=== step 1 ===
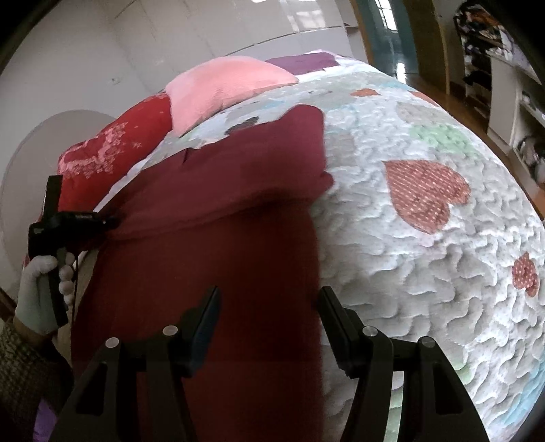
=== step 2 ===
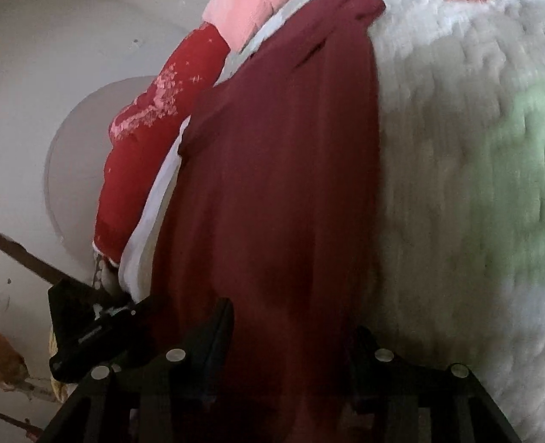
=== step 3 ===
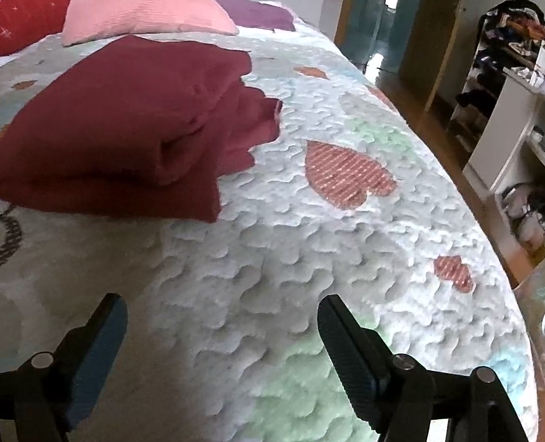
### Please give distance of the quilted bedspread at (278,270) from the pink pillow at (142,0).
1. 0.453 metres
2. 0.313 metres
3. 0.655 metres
3

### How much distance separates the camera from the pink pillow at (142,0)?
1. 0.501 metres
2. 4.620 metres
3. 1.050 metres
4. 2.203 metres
1

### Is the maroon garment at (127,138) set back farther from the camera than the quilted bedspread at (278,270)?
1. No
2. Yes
1

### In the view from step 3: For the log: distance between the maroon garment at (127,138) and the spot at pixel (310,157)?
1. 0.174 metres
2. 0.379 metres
1

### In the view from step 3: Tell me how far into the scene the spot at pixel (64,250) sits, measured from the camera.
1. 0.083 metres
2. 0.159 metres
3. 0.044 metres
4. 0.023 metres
2

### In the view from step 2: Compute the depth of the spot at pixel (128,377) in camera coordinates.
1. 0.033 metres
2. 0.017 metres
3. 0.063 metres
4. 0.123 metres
3

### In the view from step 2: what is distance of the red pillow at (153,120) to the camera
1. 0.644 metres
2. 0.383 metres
1

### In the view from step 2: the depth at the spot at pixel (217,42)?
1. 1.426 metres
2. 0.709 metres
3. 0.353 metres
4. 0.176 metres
2

